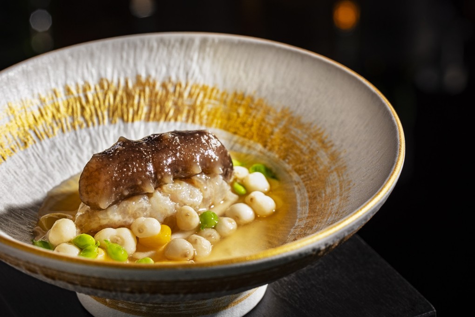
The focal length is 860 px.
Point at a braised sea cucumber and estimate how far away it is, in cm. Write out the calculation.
Pixel: (150, 166)
Edge pixels: (78, 184), (224, 147)
Span in pixels = sqrt((224 - 78)^2 + (184 - 147)^2) = 151 px
Physical span ≈ 6.6 cm
Depth = focal length * physical span / span in pixels = 860 * 6.6 / 151 = 37.6 cm
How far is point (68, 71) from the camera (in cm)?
44.6
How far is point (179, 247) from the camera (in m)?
0.363
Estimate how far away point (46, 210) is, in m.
0.397
